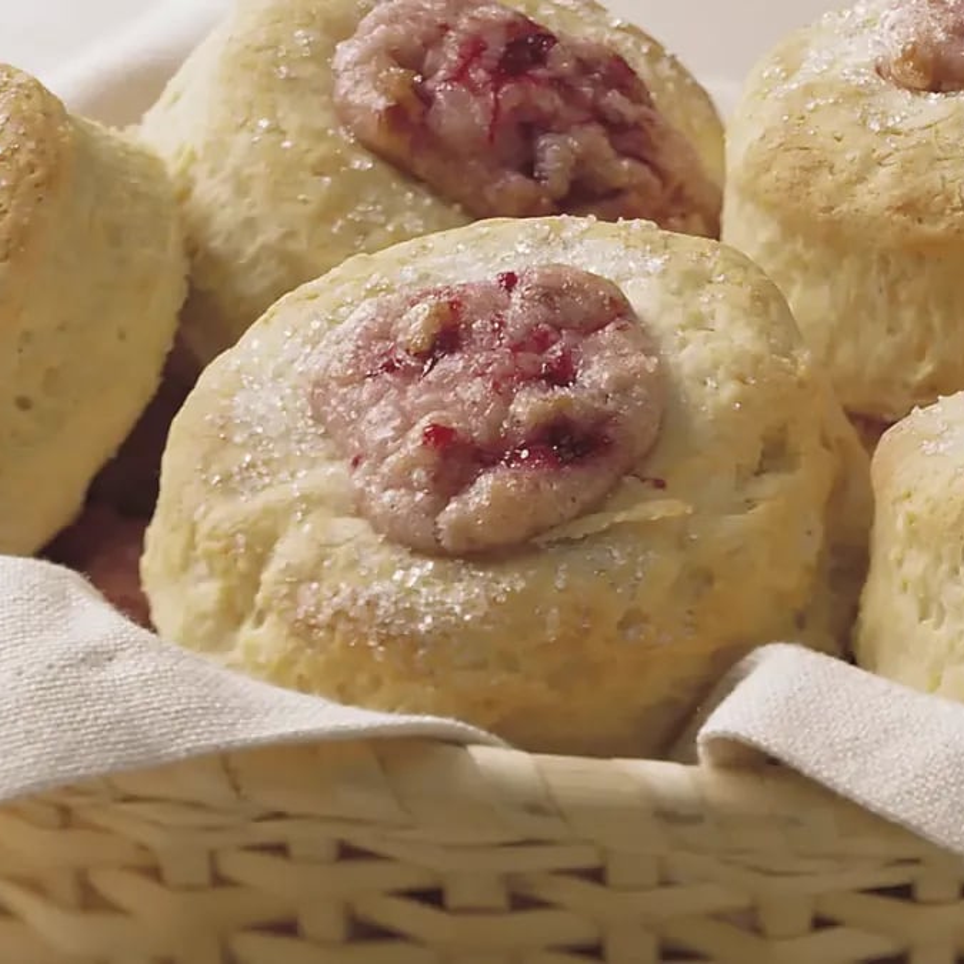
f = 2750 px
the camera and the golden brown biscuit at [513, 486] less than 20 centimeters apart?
No.

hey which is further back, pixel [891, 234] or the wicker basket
pixel [891, 234]

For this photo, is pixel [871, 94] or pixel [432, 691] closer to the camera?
pixel [432, 691]

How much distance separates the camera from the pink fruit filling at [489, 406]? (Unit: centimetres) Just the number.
28.7

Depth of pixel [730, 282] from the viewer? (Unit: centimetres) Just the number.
30.3

